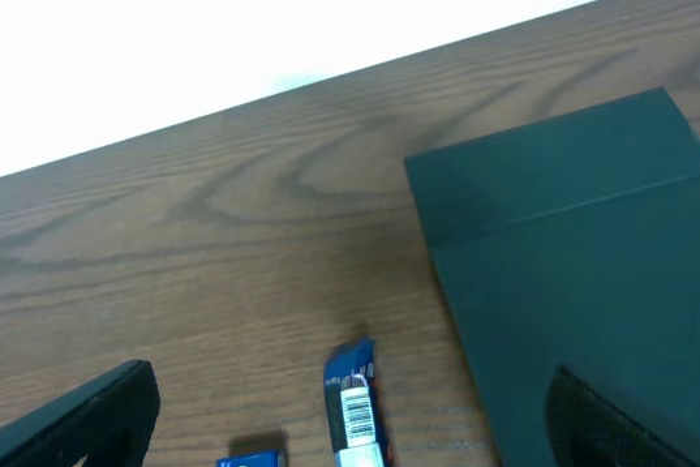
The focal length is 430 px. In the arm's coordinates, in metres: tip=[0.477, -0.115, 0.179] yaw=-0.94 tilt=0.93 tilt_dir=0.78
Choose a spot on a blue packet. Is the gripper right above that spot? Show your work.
Blue packet: at (351, 398)
Going straight down, the gripper lands at: (402, 424)
Error right in the image ≈ -0.027 m
Error up in the image ≈ 0.012 m
Image right, in the arm's axes = (cos(yaw), sin(yaw)) = (cos(-0.94), sin(-0.94)) = (0.590, -0.808)
Image up, in the arm's axes = (-sin(yaw), cos(yaw)) = (0.808, 0.590)
Move = error right * image right + error up * image up = -0.027 * (0.590, -0.808) + 0.012 * (0.808, 0.590) = (-0.006, 0.029) m
New position = tip + move = (0.477, -0.115) + (-0.006, 0.029) = (0.471, -0.086) m
Distance to move = sqrt((-0.006)^2 + 0.029^2) = 0.030 m
Lined up (within 0.02 m)? 0.030 >= 0.02, so no
